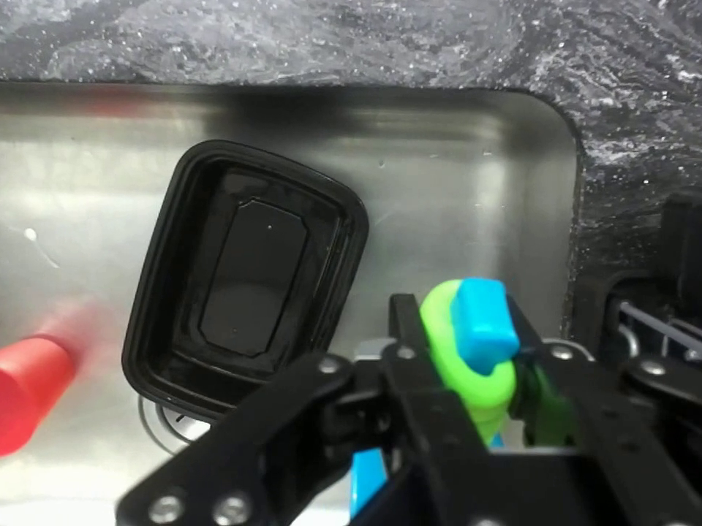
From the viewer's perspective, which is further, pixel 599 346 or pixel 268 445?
pixel 599 346

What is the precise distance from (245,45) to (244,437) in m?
0.24

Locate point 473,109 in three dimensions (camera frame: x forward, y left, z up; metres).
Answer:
(0.400, -0.092, 0.115)

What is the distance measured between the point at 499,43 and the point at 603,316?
0.15 m

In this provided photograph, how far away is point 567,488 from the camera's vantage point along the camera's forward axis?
0.285 ft

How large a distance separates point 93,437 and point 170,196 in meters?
0.27

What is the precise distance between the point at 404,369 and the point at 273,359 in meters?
0.38

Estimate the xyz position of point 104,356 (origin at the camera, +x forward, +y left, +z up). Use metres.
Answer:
(0.498, 0.227, -0.086)

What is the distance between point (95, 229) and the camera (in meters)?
0.46

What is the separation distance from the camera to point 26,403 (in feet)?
1.37

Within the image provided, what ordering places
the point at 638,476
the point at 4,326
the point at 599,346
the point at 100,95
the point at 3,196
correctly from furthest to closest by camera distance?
the point at 4,326, the point at 3,196, the point at 100,95, the point at 599,346, the point at 638,476

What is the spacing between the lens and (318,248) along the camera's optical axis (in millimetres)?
461

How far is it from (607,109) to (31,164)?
0.42 metres

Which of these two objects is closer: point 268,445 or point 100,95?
point 268,445

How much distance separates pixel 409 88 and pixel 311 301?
230 millimetres

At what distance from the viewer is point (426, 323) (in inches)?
5.76

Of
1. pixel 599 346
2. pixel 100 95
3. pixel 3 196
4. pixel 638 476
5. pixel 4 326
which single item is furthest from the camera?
pixel 4 326

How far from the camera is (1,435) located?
421 mm

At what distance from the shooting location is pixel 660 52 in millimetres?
283

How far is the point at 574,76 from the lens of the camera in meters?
0.29

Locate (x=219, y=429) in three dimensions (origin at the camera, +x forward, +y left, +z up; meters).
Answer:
(0.099, 0.024, -0.031)

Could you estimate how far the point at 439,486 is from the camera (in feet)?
0.25

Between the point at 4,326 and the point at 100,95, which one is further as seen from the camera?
the point at 4,326
